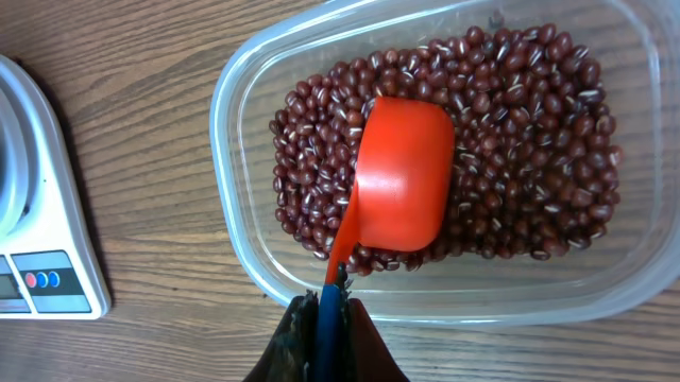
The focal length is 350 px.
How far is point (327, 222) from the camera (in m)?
0.155
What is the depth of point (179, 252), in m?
0.249
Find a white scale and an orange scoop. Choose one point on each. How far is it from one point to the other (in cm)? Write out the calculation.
White scale: pixel (53, 287), depth: about 27.2 cm
Orange scoop: pixel (393, 218), depth: about 12.3 cm
Offset in the image plane: about 25.5 cm
Depth offset = 27.2 - 12.3 = 14.9 cm
Straight-line distance = sqrt(offset in the image plane^2 + depth offset^2) = sqrt(25.5^2 + 14.9^2) = 29.5 cm
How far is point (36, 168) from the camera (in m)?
0.244
